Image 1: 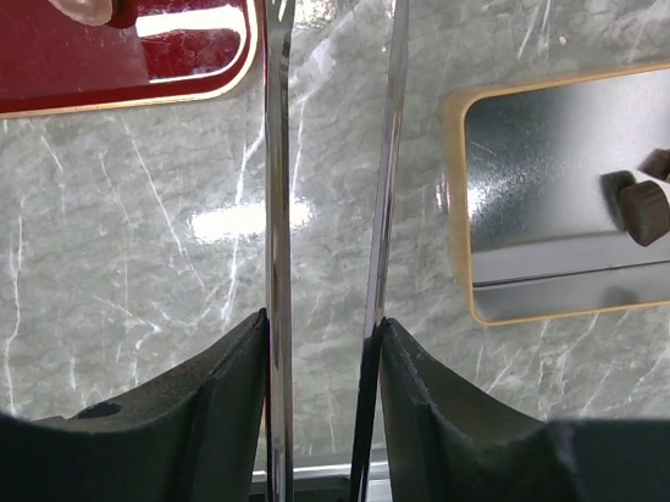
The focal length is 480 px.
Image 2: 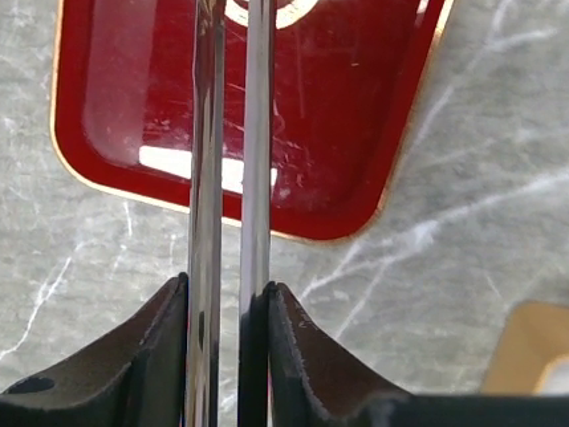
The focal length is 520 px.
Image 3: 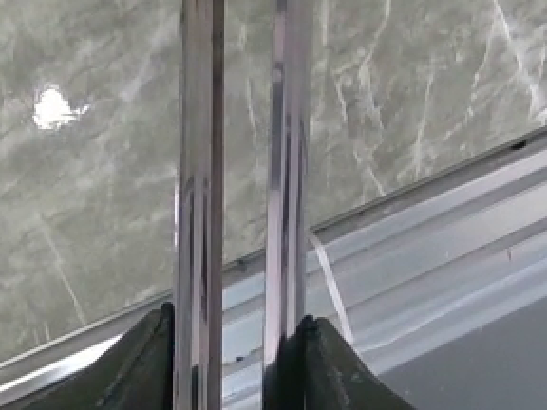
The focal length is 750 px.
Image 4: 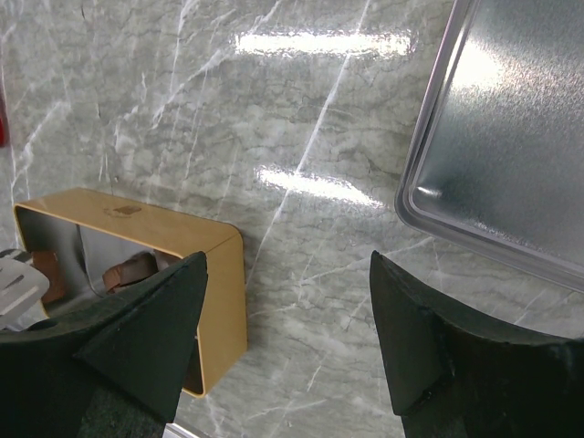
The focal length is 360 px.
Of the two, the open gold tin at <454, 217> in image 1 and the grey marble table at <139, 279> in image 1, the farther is the grey marble table.
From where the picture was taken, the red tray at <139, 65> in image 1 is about 24.9 cm away.
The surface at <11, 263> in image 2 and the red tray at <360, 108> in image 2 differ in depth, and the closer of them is the red tray at <360, 108> in image 2.
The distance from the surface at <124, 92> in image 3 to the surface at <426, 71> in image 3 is 13.8 cm.
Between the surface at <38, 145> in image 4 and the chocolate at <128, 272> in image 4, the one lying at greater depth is the surface at <38, 145> in image 4.
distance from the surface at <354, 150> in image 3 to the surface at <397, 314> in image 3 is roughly 9.7 cm
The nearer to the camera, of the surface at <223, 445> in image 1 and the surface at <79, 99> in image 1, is the surface at <223, 445> in image 1.
